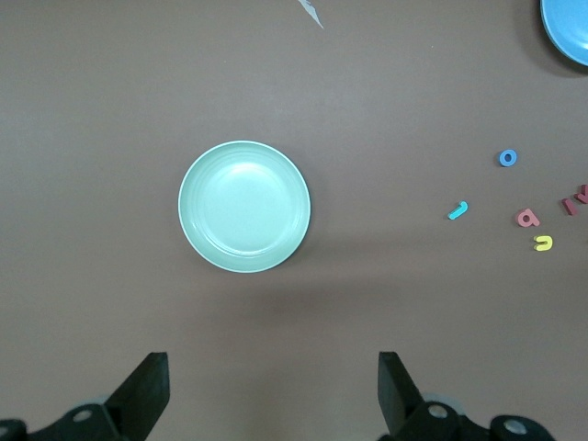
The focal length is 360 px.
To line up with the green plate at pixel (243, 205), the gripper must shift left.
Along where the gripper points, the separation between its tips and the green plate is 38.9cm.
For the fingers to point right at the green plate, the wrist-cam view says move up.
